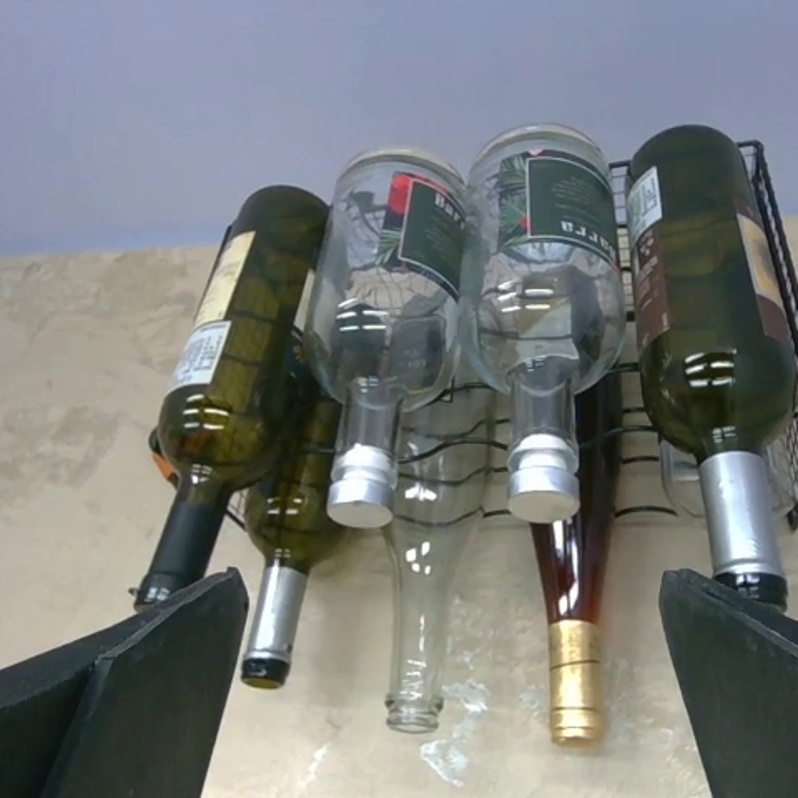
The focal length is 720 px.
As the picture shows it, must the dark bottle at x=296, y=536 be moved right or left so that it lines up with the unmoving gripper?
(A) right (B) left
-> A
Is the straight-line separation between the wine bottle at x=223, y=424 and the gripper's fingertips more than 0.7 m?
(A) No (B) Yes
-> A
